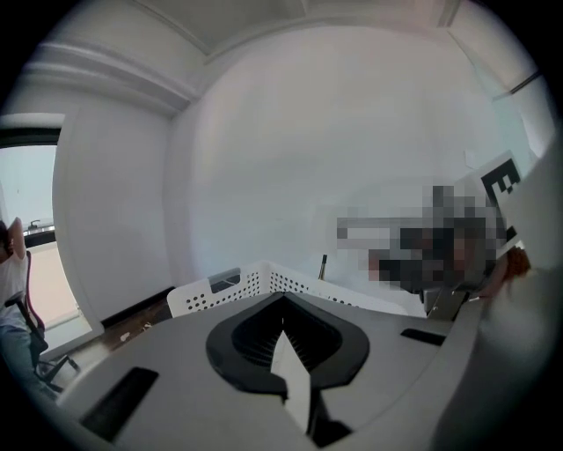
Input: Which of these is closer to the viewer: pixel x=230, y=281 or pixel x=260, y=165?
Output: pixel x=230, y=281
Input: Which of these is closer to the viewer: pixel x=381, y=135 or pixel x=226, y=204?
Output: pixel x=381, y=135
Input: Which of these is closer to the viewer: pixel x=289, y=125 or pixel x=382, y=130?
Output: pixel x=382, y=130
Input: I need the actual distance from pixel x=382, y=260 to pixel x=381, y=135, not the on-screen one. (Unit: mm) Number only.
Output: 574
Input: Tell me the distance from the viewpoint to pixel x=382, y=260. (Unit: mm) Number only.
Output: 522
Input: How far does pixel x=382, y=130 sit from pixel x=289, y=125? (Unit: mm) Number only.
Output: 443
